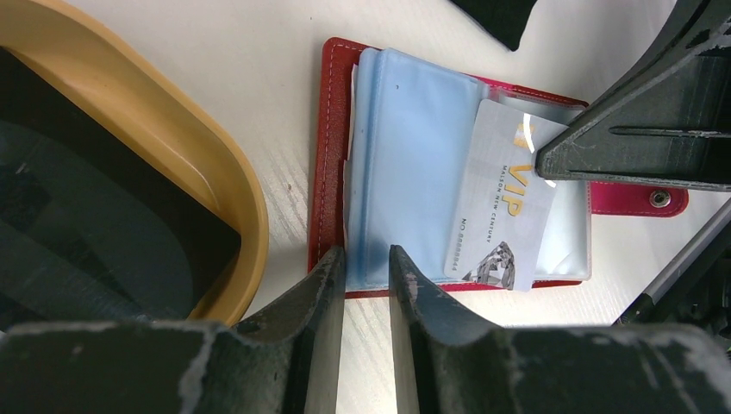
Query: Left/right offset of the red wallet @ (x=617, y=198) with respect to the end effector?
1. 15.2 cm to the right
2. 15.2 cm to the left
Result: 1
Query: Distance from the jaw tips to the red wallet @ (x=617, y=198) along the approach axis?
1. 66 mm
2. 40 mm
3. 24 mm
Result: 1
